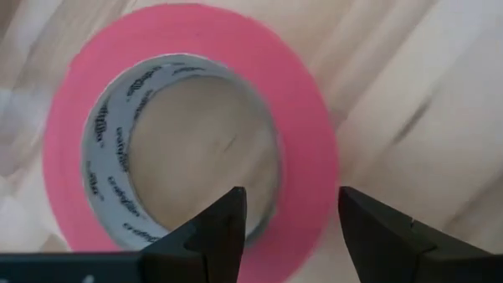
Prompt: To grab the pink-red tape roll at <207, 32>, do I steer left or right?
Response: Left, no doubt.

